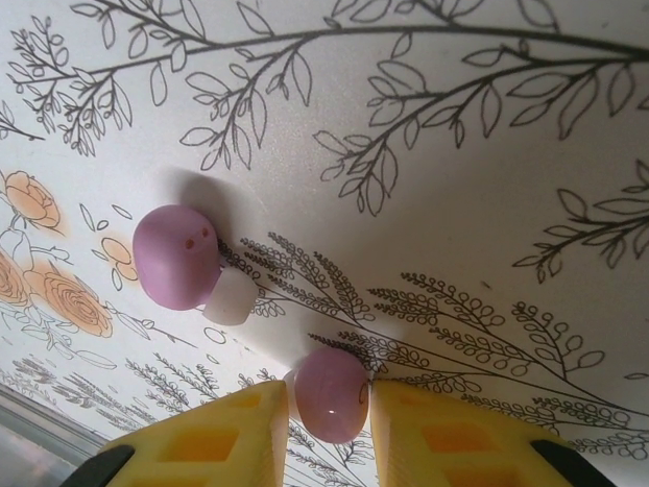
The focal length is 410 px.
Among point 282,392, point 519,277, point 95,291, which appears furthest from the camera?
point 95,291

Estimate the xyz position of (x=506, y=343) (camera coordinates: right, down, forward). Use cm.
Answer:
(3.1, 1.7, 7.0)

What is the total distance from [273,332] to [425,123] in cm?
6.0

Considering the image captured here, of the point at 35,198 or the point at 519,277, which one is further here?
the point at 35,198

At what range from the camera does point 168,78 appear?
0.215 feet

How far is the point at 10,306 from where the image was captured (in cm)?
15.0

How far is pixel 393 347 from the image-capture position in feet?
0.267

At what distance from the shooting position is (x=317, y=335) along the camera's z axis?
0.089 metres

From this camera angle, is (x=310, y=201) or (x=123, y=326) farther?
(x=123, y=326)

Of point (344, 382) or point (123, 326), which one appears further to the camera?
point (123, 326)

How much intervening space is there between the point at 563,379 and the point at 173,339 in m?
0.096

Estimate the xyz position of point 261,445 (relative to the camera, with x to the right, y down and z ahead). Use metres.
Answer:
(-0.010, 0.032, 0.064)

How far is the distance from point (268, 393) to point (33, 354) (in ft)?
0.474

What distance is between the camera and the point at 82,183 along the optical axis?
90 millimetres

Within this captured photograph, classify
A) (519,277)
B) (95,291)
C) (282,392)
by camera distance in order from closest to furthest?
(519,277)
(282,392)
(95,291)

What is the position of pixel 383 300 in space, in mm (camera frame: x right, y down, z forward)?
(11, 11, 75)

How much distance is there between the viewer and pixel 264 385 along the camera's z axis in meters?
0.086

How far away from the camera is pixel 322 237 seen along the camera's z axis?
7.2 cm

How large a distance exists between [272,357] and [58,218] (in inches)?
2.54

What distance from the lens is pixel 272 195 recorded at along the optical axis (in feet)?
0.233

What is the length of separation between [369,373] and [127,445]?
4.8 cm

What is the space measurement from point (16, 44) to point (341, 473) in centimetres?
13.3

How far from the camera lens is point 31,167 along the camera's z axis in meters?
0.094
